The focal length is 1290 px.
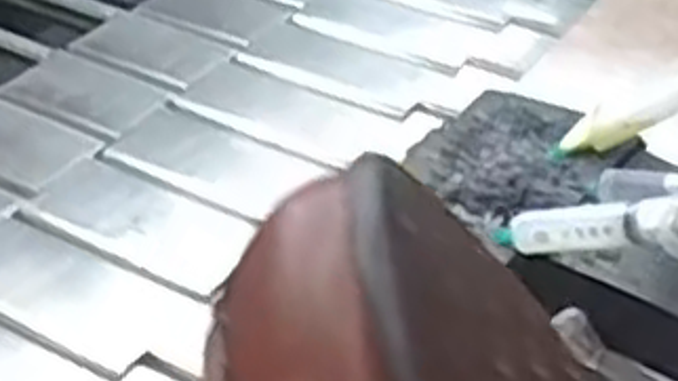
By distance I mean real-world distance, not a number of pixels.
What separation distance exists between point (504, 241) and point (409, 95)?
27.3 centimetres

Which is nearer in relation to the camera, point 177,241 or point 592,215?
point 592,215

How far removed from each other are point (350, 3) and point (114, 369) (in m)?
0.38

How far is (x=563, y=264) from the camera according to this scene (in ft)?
1.67

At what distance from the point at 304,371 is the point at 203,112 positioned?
24.19 inches

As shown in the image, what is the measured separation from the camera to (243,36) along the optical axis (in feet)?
2.73

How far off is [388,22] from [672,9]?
0.661 ft

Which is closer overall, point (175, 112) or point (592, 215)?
point (592, 215)

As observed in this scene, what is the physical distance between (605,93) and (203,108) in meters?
0.23

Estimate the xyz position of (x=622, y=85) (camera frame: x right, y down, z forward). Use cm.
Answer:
(15.8, -5.9, 71.4)

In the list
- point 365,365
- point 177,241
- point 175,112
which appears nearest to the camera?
point 365,365

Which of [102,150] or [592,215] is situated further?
[102,150]

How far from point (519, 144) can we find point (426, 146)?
1.73 inches

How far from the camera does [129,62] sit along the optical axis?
2.633ft

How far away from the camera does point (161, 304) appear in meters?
0.62

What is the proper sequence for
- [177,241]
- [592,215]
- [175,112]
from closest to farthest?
[592,215], [177,241], [175,112]

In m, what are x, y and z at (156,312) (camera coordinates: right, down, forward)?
(-0.086, 0.057, 0.615)

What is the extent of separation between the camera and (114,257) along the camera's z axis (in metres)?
0.66

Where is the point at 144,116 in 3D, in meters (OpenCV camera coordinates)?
(-0.113, -0.043, 0.753)

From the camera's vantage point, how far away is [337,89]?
2.604 feet

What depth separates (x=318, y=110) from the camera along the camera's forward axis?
0.77 meters

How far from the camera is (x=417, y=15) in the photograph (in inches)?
34.47

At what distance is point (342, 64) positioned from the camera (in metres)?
0.82
